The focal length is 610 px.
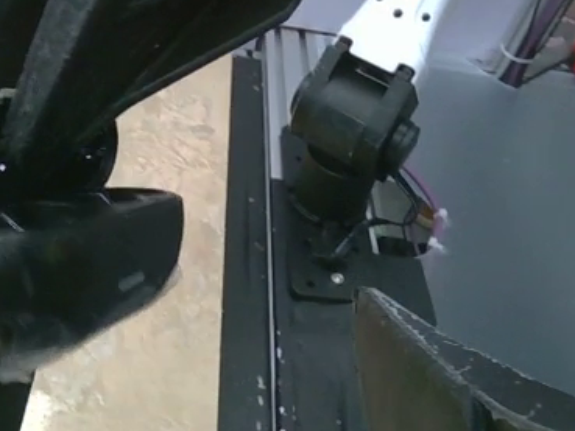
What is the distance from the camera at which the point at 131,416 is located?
37.5 centimetres

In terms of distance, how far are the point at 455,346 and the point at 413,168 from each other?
498 mm

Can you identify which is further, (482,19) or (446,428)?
(482,19)

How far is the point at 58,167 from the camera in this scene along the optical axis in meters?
0.12

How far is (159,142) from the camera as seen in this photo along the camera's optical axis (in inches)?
21.68

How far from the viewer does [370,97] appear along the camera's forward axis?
0.41 m

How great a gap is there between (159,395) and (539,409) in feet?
1.11

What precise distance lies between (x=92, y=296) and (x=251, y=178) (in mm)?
448

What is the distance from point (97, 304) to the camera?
10.5 centimetres

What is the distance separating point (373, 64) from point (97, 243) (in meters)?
0.34

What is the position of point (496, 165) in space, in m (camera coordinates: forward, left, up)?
(0.630, -0.208, 0.050)

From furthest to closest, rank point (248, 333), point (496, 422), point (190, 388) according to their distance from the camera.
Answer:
point (248, 333)
point (190, 388)
point (496, 422)

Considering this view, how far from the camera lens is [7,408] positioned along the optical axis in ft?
0.39

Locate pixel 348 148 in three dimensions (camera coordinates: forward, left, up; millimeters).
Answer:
(425, -41, 46)

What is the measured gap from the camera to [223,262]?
0.47m

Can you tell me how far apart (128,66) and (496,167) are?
0.56 meters

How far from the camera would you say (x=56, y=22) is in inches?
3.97

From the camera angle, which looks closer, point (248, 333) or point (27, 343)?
point (27, 343)

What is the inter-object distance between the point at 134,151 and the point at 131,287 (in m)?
0.44

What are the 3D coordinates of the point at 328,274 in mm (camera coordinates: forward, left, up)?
(479, -30, -46)

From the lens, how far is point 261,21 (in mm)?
141

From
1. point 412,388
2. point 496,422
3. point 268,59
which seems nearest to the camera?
point 496,422

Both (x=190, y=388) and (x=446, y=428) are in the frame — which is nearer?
(x=446, y=428)
